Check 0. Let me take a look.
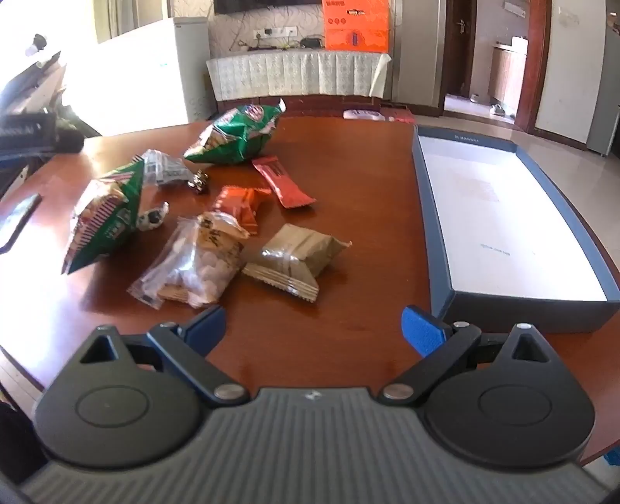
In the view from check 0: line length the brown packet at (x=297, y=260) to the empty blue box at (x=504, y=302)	14 centimeters
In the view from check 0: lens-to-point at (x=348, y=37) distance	148 centimeters
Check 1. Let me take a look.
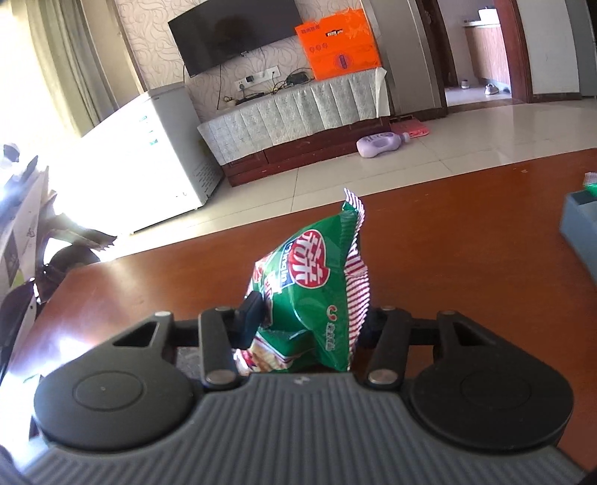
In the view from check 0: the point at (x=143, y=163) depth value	28 centimeters
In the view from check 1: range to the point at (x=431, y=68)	167 centimeters
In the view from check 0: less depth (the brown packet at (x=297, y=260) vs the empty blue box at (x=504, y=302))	the empty blue box
